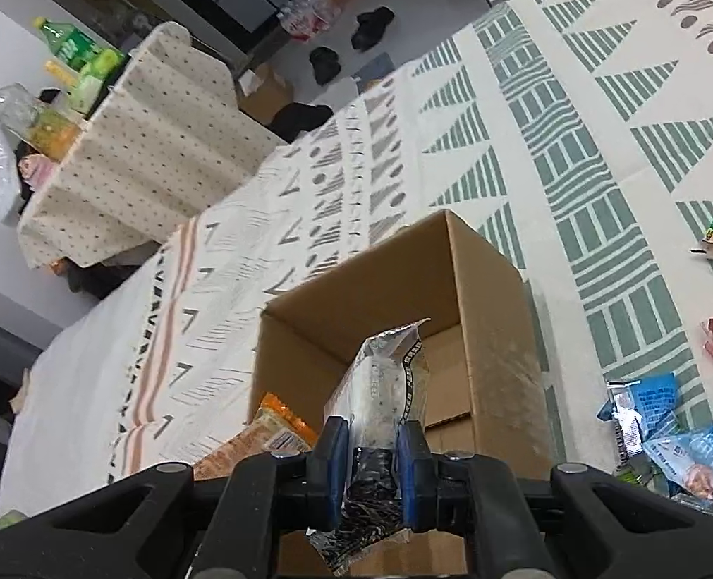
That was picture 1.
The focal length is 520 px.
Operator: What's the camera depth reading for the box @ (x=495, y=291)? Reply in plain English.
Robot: Close to 27.1 cm.
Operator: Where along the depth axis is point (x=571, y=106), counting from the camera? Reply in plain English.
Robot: It's roughly 40.4 cm from the lens.
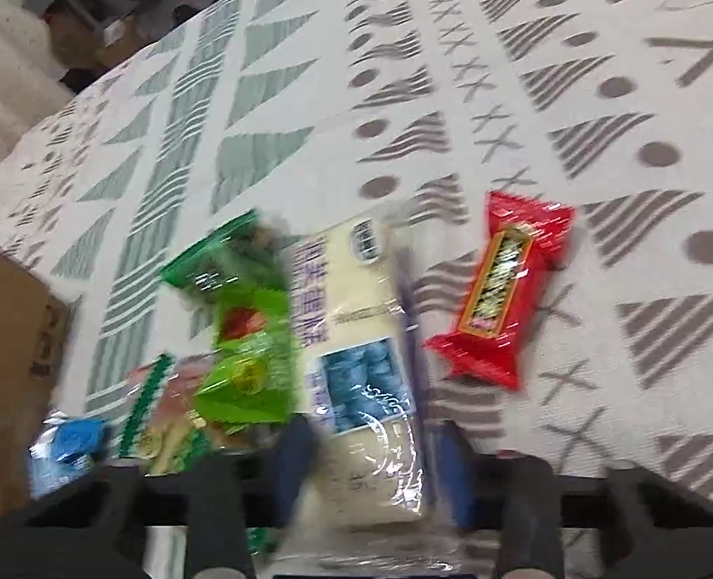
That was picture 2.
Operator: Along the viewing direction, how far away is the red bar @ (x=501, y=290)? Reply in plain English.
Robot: It's roughly 16.6 cm from the lens.
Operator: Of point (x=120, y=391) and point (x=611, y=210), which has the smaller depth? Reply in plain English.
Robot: That's point (x=611, y=210).
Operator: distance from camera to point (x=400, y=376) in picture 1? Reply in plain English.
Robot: Roughly 14.5 cm.
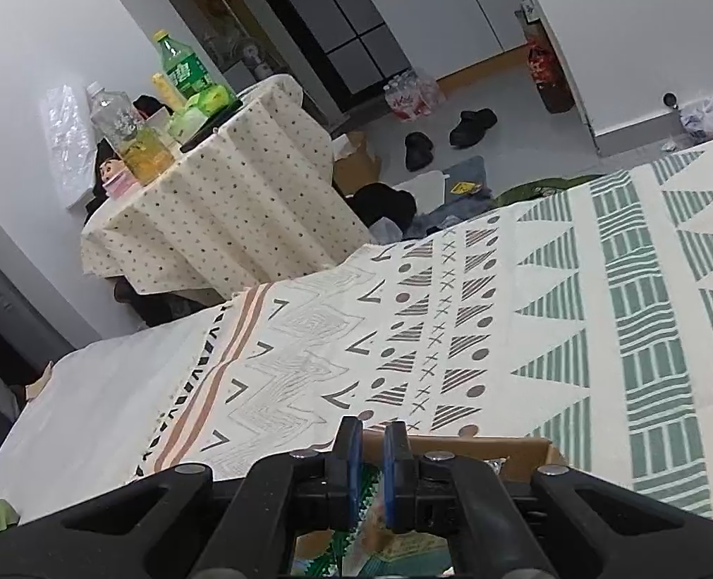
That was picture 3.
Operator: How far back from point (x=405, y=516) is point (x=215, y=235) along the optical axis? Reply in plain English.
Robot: Around 88.4 cm deeper.
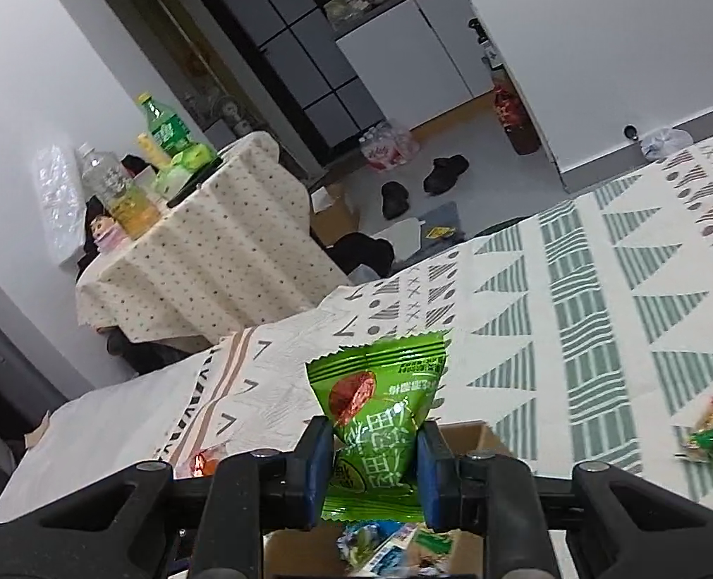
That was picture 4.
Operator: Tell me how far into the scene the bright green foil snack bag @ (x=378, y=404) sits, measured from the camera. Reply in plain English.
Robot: Roughly 13.5 cm.
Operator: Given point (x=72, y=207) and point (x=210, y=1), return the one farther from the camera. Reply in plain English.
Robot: Point (x=210, y=1) is further.
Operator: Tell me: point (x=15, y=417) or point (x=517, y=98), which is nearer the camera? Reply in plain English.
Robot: The nearer one is point (x=517, y=98).
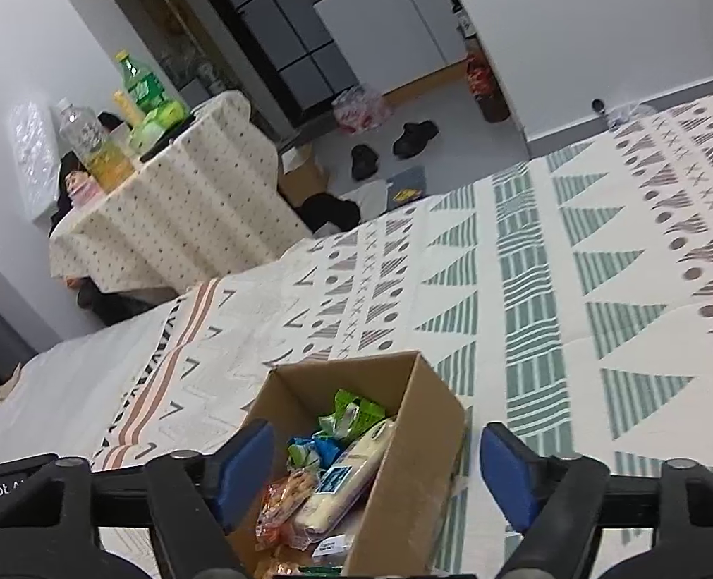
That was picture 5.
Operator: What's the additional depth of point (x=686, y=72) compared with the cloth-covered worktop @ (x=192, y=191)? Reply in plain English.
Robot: 28.3 cm behind.
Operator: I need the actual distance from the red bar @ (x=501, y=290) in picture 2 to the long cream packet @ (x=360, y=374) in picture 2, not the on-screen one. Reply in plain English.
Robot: My estimate is 5.3 cm.
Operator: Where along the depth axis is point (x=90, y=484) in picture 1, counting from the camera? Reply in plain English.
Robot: Its depth is about 68.0 cm.
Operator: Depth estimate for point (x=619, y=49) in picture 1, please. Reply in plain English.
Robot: 39.1 cm or so.
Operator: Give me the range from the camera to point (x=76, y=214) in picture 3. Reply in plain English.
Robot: Roughly 168.1 cm.
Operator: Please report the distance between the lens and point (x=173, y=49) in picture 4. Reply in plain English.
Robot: Depth: 312.7 cm.
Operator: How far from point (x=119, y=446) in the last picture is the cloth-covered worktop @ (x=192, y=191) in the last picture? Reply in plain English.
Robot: Best guess: 54.1 cm.
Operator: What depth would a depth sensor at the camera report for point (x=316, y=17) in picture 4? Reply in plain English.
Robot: Roughly 301.7 cm.
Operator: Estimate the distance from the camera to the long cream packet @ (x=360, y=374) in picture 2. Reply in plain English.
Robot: Around 16.1 cm.
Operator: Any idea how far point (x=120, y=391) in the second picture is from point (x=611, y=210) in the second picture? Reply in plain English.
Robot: Somewhere around 24.8 cm.
